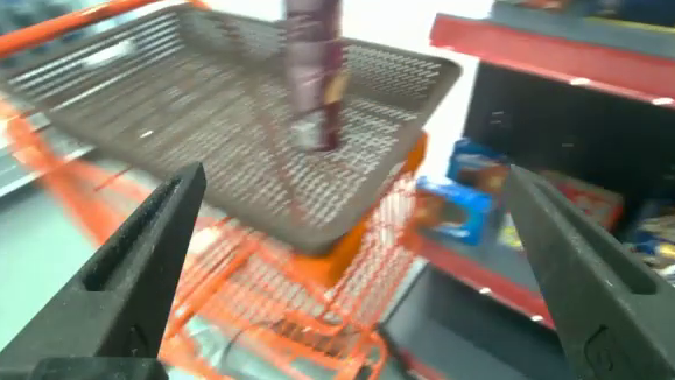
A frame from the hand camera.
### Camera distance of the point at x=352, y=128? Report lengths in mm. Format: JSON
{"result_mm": 519}

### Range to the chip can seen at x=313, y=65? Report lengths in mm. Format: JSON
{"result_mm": 384}

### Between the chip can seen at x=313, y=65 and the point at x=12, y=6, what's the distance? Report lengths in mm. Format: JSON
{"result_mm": 1393}

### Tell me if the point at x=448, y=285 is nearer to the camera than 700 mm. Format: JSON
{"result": false}

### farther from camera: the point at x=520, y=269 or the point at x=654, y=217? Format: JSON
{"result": "point at x=520, y=269"}

